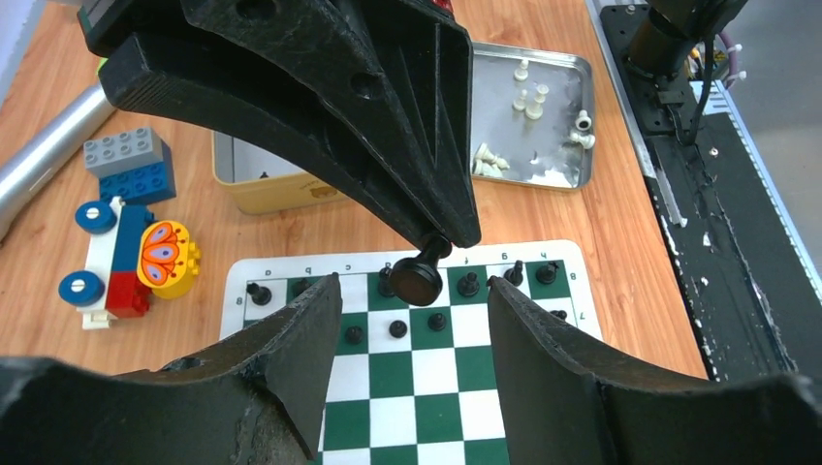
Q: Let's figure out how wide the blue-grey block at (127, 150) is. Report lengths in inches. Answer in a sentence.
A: In reality, the blue-grey block at (127, 150) is 1.4 in wide.
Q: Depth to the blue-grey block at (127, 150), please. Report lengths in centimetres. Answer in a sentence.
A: The blue-grey block at (127, 150) appears at a camera distance of 39.8 cm.
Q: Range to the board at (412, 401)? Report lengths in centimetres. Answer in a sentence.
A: The board at (412, 401) appears at a camera distance of 34.6 cm.
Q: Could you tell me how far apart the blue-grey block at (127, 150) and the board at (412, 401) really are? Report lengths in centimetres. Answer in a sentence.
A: A string stretched from the blue-grey block at (127, 150) to the board at (412, 401) would measure 35.4 cm.
